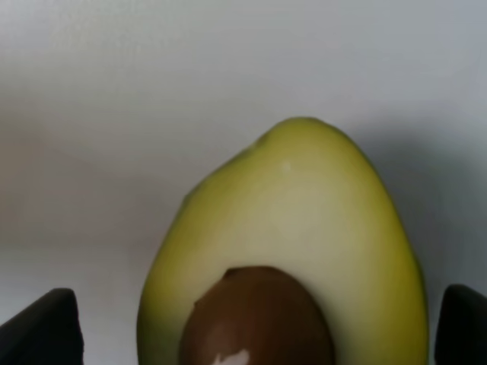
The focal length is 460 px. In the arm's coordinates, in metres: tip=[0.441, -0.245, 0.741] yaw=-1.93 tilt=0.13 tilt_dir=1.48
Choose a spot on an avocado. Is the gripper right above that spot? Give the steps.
Avocado: pixel (303, 228)
Going straight down, the gripper lands at: (259, 303)
Gap right in the picture ≈ 0.011 m
Gap up in the picture ≈ 0.025 m
Picture right, in the arm's axes = (cos(yaw), sin(yaw)) = (cos(-1.93), sin(-1.93)) = (-0.352, -0.936)
Picture up, in the arm's axes = (-sin(yaw), cos(yaw)) = (0.936, -0.352)
Move = gap right · picture right + gap up · picture up = 0.011 · (-0.352, -0.936) + 0.025 · (0.936, -0.352) = (0.020, -0.019) m
Goal = tip + move = (0.441, -0.245) + (0.020, -0.019) = (0.461, -0.264) m
Length of the move = √(0.020² + (-0.019)²) = 0.028 m
Lined up (within 0.02 m)? 0.028 ≥ 0.02, so no
